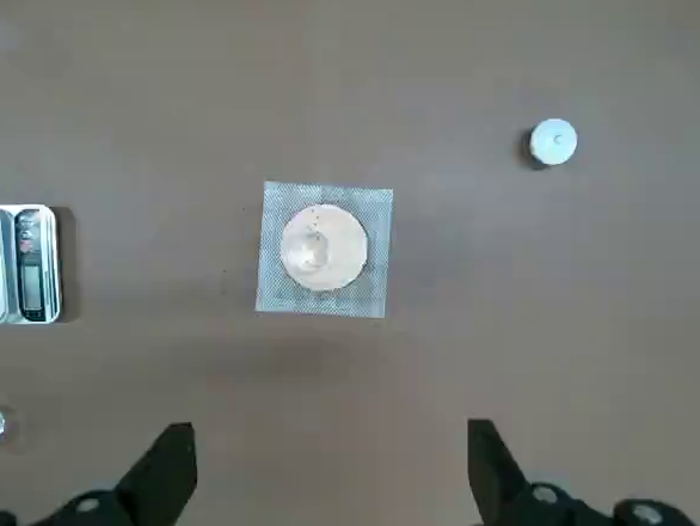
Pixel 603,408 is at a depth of 56.4 cm.
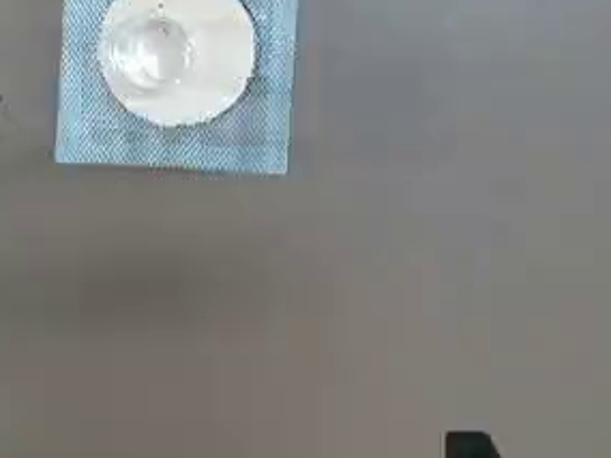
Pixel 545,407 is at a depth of 61.6 cm.
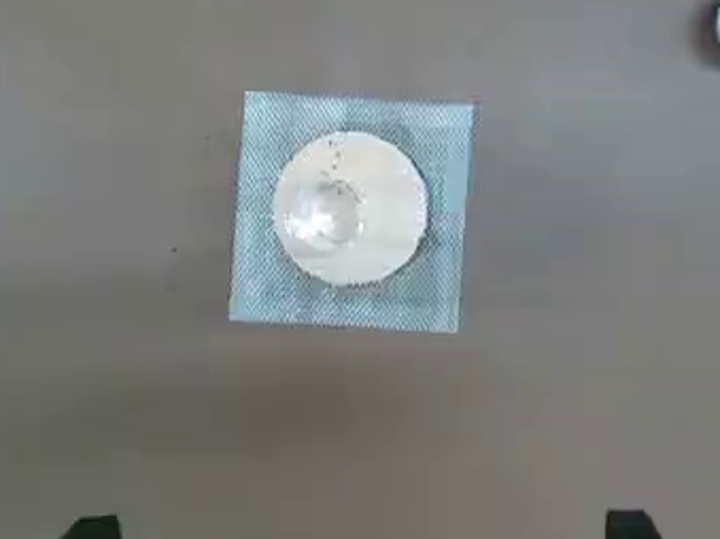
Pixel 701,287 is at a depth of 55.3 cm.
